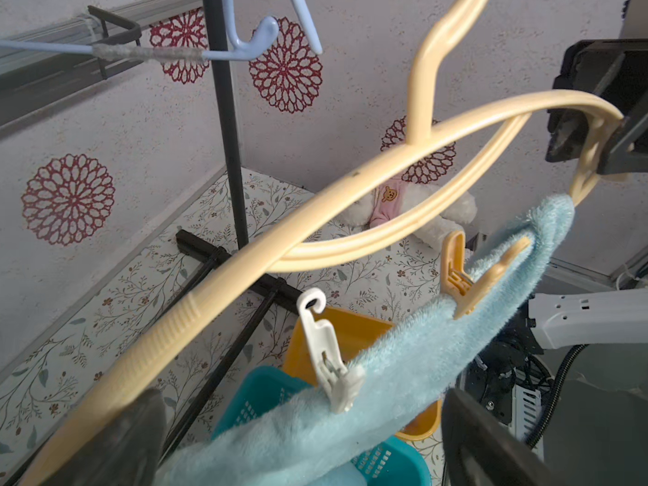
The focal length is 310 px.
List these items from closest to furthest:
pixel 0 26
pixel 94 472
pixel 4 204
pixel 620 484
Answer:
pixel 94 472
pixel 0 26
pixel 4 204
pixel 620 484

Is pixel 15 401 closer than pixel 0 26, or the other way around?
pixel 0 26

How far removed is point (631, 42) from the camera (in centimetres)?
21.4

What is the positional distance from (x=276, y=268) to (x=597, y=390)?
73.3 cm

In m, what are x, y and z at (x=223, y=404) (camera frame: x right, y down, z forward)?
(-0.165, 0.246, 0.509)

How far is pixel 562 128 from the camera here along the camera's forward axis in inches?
8.58

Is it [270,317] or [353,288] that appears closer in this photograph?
[270,317]

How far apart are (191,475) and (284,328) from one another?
1.786 ft

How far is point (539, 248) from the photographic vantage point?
0.210 meters

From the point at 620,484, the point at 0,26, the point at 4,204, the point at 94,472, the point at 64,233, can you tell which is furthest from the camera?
the point at 64,233

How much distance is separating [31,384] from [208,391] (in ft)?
1.006

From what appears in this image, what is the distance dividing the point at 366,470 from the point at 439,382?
0.983 ft

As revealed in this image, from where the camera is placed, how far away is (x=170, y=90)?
63.0 centimetres

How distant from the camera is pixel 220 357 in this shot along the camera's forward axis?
564 millimetres

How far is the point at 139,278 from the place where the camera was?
652 millimetres

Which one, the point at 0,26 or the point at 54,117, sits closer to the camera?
the point at 0,26

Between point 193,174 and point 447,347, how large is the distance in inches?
29.01

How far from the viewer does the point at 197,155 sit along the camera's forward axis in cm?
76.4

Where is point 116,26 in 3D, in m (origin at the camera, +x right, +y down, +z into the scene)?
(-0.337, -0.330, 0.471)

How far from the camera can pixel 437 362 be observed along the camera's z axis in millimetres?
226

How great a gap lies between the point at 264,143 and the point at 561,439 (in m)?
0.899

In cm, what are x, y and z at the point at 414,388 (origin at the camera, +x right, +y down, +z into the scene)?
(6.3, 9.6, 22.7)

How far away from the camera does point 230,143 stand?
0.441 metres
